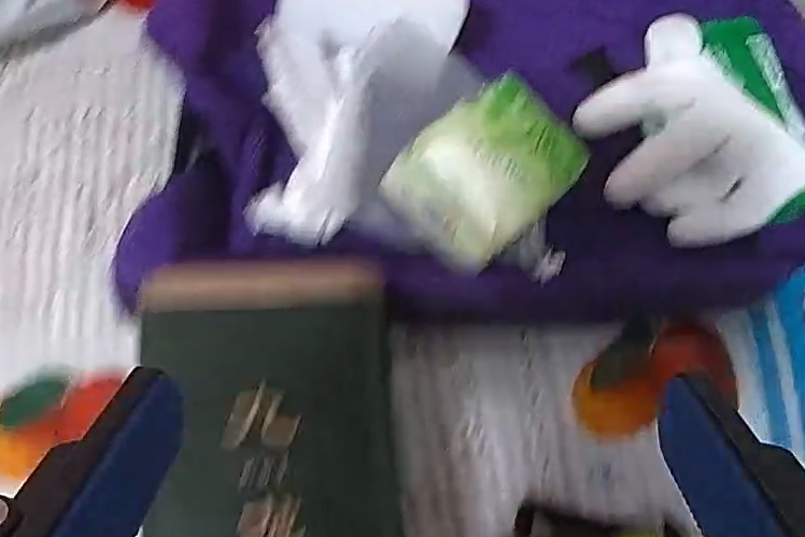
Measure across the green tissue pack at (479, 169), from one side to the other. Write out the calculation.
Physical size ≈ 5.8 cm
Edges: (432, 122), (535, 225)
Size in pixels = √((535 - 432)² + (225 - 122)²) = 146 px
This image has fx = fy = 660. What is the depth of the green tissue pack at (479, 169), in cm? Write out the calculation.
Distance from the camera = focal length · physical size / size in pixels = 660 · 5.8 / 146 = 26.2 cm
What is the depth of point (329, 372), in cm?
18.9
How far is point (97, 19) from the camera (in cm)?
31.7
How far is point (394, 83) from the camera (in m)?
0.286
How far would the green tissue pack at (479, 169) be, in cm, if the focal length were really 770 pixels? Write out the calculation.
Distance from the camera = focal length · physical size / size in pixels = 770 · 5.8 / 146 = 30.6 cm
